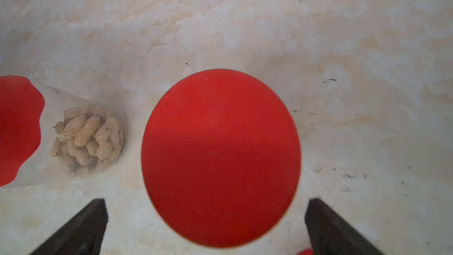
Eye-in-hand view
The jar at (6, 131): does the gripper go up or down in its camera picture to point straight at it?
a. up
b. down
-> a
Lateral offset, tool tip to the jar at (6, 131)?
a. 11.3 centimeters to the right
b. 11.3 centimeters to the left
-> b
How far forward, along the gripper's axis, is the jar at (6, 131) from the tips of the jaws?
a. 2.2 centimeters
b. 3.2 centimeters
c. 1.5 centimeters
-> b
